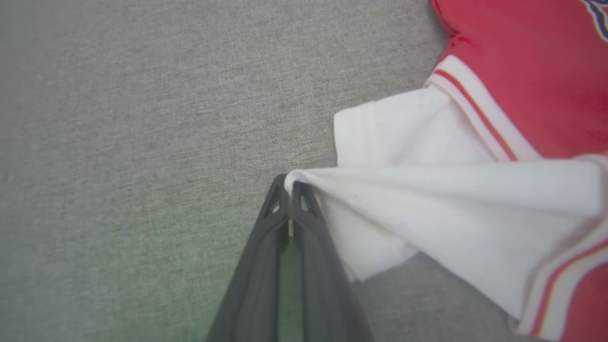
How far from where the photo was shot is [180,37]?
0.445 feet

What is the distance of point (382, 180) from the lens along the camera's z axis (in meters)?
0.10

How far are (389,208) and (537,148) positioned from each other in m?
0.07

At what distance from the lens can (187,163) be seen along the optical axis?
10.9cm

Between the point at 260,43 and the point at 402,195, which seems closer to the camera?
the point at 402,195

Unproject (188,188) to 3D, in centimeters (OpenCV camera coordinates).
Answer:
(-5.3, 1.1, 10.5)

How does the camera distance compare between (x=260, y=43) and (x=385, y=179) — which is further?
(x=260, y=43)

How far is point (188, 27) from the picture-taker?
13.8 centimetres

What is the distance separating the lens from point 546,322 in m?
0.08

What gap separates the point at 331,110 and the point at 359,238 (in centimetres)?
5.9

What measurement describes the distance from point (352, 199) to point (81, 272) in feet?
0.41

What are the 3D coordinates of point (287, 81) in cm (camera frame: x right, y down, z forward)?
(-0.9, -4.2, 11.8)

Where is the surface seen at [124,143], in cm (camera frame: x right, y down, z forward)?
(-9.1, -1.0, 11.5)

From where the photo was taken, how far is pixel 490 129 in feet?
0.32

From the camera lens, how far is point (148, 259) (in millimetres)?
98

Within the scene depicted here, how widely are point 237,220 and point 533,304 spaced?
11.8cm

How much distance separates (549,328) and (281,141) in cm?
12.7

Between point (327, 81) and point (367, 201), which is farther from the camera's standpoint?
point (327, 81)

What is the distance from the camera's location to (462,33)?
0.358 ft

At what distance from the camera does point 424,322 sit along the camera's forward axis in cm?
8.8
